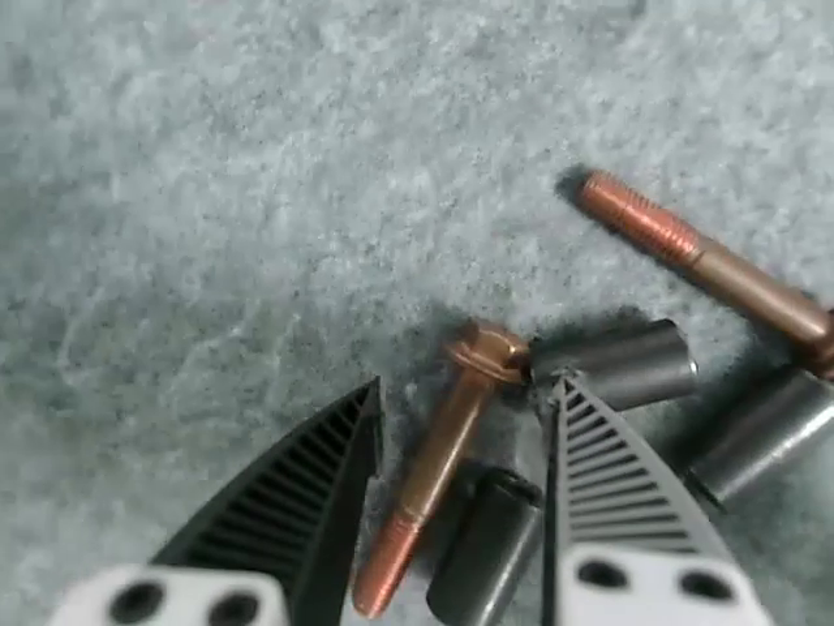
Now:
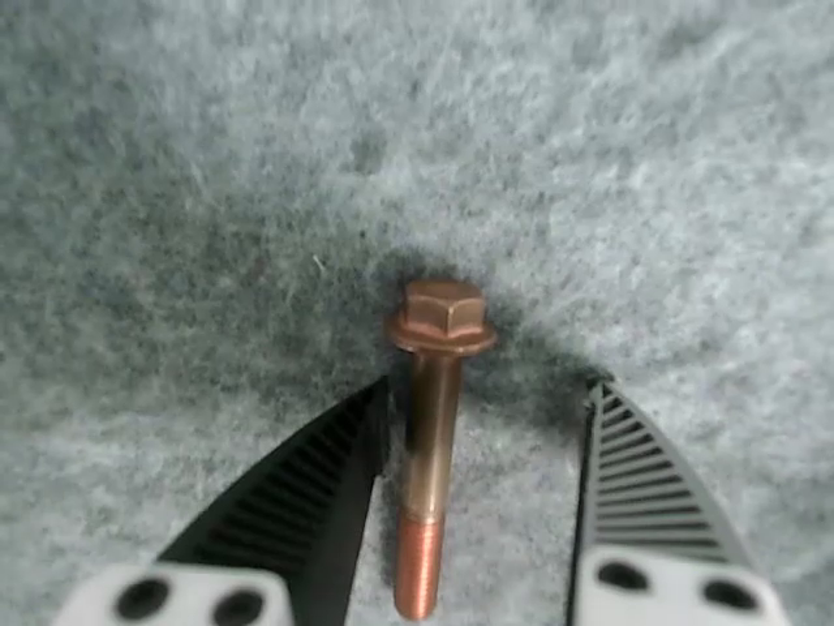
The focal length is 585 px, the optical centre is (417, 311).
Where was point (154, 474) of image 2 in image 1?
out of view
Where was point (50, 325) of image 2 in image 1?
out of view
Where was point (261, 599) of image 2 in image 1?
on the gripper
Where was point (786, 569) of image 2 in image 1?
hidden
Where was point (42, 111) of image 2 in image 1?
out of view
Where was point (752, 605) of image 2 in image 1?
on the gripper
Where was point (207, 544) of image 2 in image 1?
on the gripper
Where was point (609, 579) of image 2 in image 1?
on the gripper
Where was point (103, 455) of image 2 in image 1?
out of view
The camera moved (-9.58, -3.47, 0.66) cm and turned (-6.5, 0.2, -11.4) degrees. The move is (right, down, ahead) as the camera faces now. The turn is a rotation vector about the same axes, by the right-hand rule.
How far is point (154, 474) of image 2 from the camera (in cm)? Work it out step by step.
Match in image 1: out of view, so can't triangulate
Depth ≈ 12.4 cm
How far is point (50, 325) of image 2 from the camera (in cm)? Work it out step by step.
Match in image 1: out of view, so can't triangulate
Depth ≈ 11.8 cm
